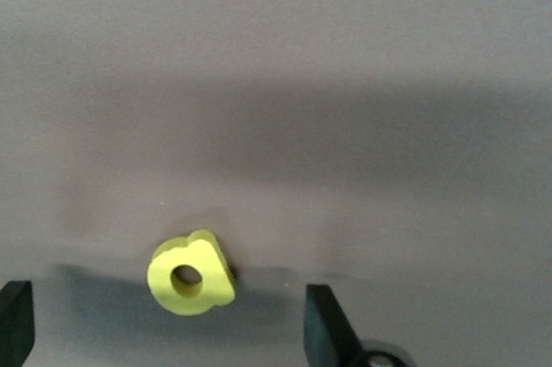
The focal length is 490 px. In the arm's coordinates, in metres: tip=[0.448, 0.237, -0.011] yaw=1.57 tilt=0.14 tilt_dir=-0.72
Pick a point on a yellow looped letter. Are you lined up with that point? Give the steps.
Yellow looped letter: at (191, 276)
Spot straight below the gripper: (173, 297)
Offset right in the image ≈ 0.006 m
Offset up in the image ≈ 0.010 m
Image right, in the arm's axes = (cos(yaw), sin(yaw)) = (cos(1.57), sin(1.57)) = (0.001, 1.000)
Image up, in the arm's axes = (-sin(yaw), cos(yaw)) = (-1.000, 0.001)
Move = offset right × image right + offset up × image up = 0.006 × (0.001, 1.000) + 0.010 × (-1.000, 0.001) = (-0.010, 0.006) m
Target = tip + move = (0.448, 0.237) + (-0.010, 0.006) = (0.438, 0.243) m
Distance to move = √((-0.010)² + 0.006²) = 0.012 m
Lined up (within 0.02 m)? 0.012 < 0.02, so yes
